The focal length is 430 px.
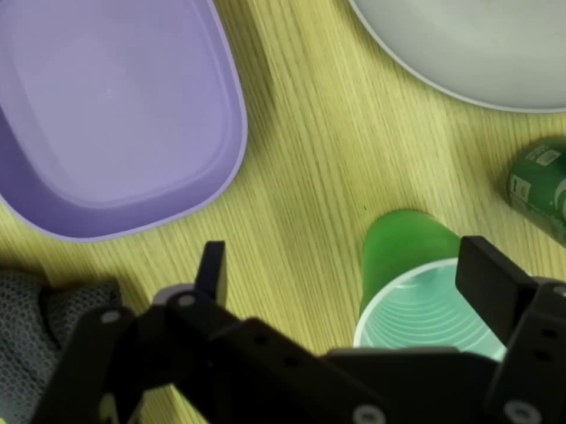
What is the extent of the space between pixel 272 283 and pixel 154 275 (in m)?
0.089

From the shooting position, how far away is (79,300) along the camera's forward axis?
297 mm

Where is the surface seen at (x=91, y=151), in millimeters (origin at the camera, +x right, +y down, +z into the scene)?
(-133, -42, 293)

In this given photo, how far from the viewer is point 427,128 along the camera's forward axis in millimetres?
278

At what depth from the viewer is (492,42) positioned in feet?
0.856

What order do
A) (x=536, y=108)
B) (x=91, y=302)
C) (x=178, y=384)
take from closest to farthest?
(x=178, y=384), (x=536, y=108), (x=91, y=302)

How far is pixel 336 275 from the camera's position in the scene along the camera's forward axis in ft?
1.020

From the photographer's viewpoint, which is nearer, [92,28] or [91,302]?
[92,28]

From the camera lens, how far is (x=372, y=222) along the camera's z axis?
0.975 feet

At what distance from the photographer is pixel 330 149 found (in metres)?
0.285

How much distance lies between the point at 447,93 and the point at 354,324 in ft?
0.559

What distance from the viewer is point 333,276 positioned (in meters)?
0.311

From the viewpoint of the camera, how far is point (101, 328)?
10.1 centimetres

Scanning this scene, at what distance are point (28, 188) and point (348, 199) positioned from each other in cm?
21.9

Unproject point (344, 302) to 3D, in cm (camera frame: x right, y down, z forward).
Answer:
(4.4, 6.6, 31.7)

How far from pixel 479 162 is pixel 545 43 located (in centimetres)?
7.6

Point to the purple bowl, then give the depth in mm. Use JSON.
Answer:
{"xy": [110, 106], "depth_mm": 284}

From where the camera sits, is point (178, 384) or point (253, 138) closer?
point (178, 384)
